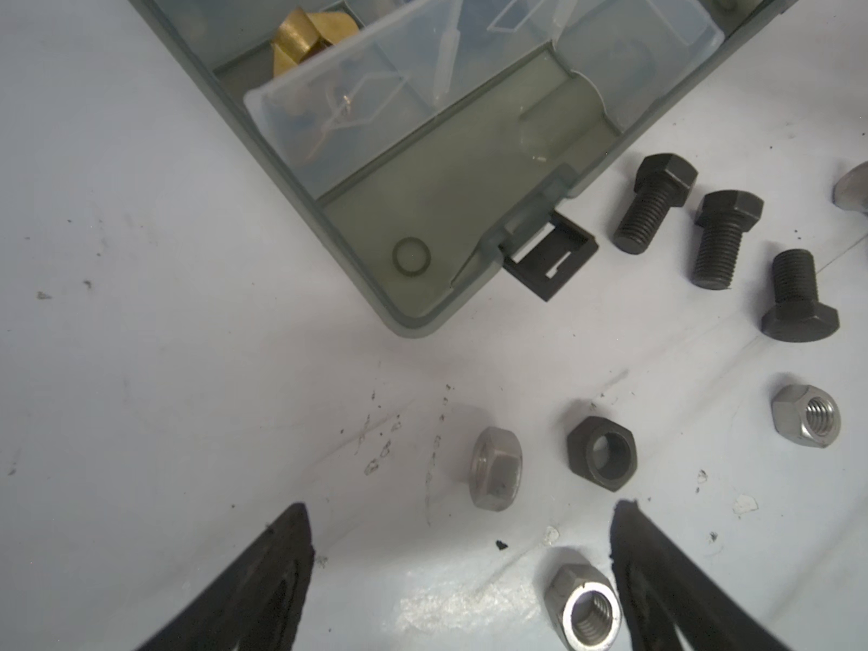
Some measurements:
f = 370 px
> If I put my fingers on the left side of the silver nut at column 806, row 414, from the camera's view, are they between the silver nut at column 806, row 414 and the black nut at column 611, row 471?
Yes.
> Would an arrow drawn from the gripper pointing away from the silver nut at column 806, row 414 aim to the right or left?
Left.
